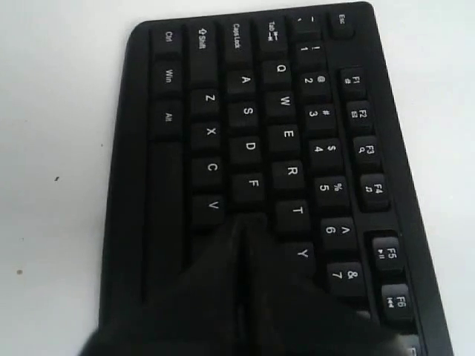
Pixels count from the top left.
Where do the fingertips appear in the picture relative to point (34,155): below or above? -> below
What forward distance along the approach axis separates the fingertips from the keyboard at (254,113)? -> about 8.1 cm
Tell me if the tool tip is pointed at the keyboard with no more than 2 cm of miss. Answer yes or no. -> no
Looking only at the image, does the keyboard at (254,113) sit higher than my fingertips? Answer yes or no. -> yes
